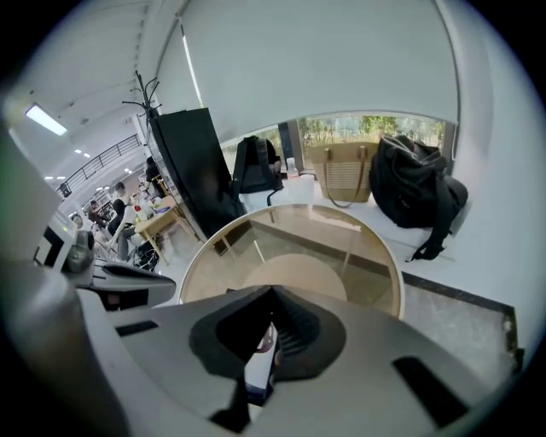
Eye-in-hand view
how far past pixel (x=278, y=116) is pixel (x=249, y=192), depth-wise 0.260 meters
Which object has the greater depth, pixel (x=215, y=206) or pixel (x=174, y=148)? pixel (x=215, y=206)
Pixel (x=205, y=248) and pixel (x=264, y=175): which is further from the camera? pixel (x=264, y=175)
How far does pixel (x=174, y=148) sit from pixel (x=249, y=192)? 0.552 meters
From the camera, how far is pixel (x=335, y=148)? 0.480 meters
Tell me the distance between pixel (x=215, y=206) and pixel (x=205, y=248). 0.527 meters
